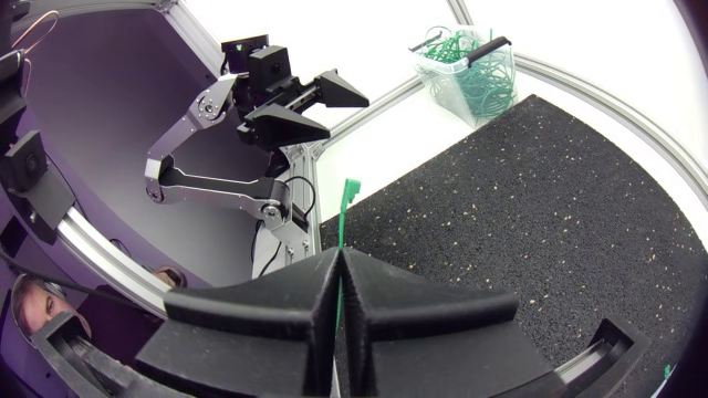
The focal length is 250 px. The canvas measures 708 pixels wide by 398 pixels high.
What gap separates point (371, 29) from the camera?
0.661 meters

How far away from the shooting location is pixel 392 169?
22.27 inches

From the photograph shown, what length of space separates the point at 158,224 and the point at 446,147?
1.533 metres

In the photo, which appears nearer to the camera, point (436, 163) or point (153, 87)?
point (436, 163)

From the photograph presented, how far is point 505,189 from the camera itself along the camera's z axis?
34.7 cm

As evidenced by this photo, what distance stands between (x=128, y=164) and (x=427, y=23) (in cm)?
171.2

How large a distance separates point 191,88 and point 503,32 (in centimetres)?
277.7

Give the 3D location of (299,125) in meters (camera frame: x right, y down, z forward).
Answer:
(-0.045, -0.062, 0.250)

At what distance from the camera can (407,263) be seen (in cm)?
37.1

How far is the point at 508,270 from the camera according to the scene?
10.51 inches

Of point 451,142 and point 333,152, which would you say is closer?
point 451,142

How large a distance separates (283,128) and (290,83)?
0.073m

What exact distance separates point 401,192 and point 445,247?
16.0 centimetres

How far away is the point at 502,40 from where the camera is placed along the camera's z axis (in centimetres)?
33.6

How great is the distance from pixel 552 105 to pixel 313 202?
596 mm

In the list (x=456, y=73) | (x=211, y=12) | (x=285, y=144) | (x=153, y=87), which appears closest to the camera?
(x=285, y=144)

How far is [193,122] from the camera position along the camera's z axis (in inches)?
13.25

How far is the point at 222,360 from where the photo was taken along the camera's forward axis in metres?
0.029

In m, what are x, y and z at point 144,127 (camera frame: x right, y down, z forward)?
(-1.460, -0.432, 1.380)

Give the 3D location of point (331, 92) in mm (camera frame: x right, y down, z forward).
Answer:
(-16, -123, 311)

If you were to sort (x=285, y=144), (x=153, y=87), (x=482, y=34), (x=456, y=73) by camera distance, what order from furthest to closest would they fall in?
(x=153, y=87)
(x=482, y=34)
(x=456, y=73)
(x=285, y=144)

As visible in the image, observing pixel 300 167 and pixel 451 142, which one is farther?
pixel 300 167

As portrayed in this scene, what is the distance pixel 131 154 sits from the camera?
46.22 inches
